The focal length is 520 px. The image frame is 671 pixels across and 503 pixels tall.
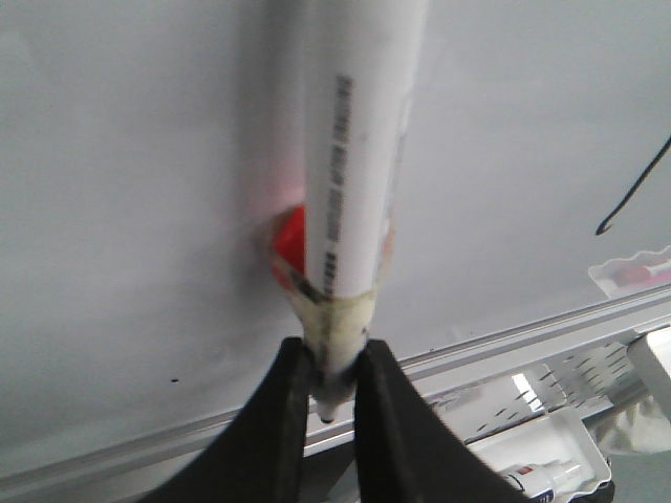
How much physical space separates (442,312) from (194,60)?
0.145 metres

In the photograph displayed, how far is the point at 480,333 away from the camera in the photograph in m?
0.235

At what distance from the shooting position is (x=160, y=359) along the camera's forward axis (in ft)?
0.491

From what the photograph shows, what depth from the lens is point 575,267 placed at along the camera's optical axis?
8.20 inches

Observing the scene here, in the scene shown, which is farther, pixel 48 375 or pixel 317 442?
pixel 317 442

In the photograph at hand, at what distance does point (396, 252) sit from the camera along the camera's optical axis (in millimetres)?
147

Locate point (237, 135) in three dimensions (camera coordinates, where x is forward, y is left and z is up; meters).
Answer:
(0.093, 0.018, 0.017)

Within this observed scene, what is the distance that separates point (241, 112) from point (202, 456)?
0.054 meters

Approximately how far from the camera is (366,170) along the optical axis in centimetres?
7.6

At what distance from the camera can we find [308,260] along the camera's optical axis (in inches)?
3.74

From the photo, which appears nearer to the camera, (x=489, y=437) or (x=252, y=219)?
(x=252, y=219)

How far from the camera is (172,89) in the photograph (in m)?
0.082

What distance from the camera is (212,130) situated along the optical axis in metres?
0.090

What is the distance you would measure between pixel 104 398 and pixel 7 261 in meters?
0.073

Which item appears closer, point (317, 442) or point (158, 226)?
point (158, 226)

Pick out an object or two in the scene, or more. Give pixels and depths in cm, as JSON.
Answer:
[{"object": "white marker", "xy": [351, 156], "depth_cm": 7.4}]

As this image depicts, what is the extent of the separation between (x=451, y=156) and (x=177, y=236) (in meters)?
0.064

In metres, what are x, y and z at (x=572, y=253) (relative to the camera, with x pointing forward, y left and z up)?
(0.194, -0.088, -0.008)
